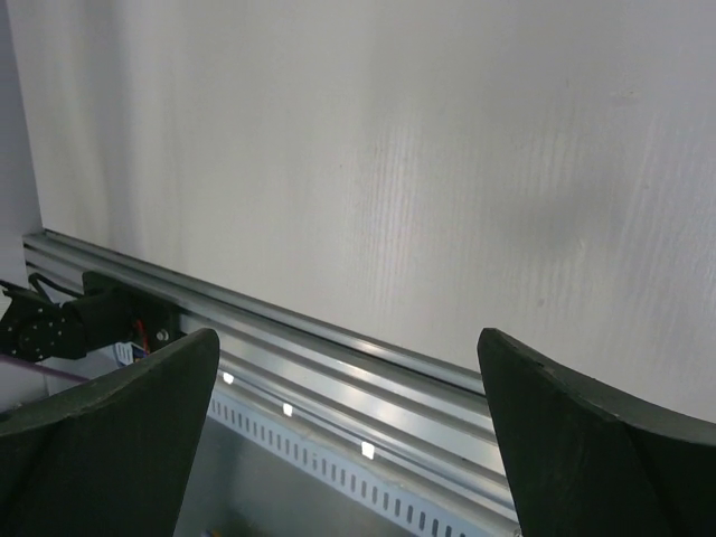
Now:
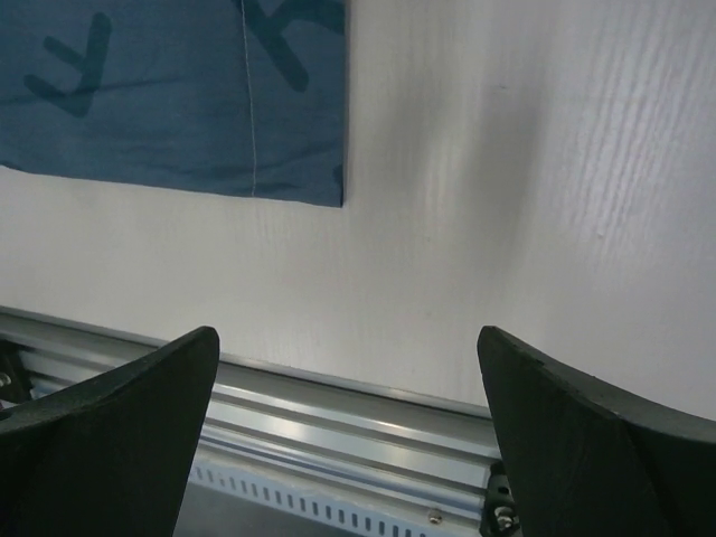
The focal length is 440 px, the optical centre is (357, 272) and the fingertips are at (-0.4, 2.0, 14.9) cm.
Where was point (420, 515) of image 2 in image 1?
[505, 529]
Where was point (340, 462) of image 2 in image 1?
[432, 457]
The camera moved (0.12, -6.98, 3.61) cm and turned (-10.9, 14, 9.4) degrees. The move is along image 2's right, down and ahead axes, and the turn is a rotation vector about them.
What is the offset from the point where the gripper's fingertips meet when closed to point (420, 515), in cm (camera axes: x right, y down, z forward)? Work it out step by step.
Match in image 1: (505, 529)
Lens distortion: small
Without the rotation = (505, 529) rotated by (10.9, -14, -9.4) degrees = (414, 401)
Disparity in y = 401 - 515 = -114 px
Pixels from centre = 401 - 272 = 129 px
Depth = (focal length × move down - pixels from centre × move ahead) / disparity = (440 × (-6.98) - 129 × 3.61) / (-114) = (-3071.2 - 465.69) / (-114) = -3536.89 / (-114) = 31.0 cm
Right of the camera ≈ 4.4 cm
Down from the camera ≈ 17.3 cm
Offset = (right, down, depth) - fingertips = (4.4, 17.3, 31.0) - (-0.4, 2.0, 14.9) = (4.8, 15.3, 16.1) cm
Would closing now pinch that exact spot? no
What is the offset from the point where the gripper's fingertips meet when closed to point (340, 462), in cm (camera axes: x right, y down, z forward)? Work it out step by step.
Match in image 1: (432, 457)
Lens distortion: small
Without the rotation = (432, 457) rotated by (10.9, -14, -9.4) degrees = (343, 358)
Disparity in y = 358 - 462 = -104 px
Pixels from centre = 358 - 272 = 86 px
Depth = (focal length × move down - pixels from centre × move ahead) / disparity = (440 × (-6.98) - 86 × 3.61) / (-104) = (-3071.2 - 310.46) / (-104) = -3381.66 / (-104) = 32.5 cm
Right of the camera ≈ -1.3 cm
Down from the camera ≈ 14.2 cm
Offset = (right, down, depth) - fingertips = (-1.3, 14.2, 32.5) - (-0.4, 2.0, 14.9) = (-0.9, 12.2, 17.6) cm
Would closing now pinch that exact spot? no
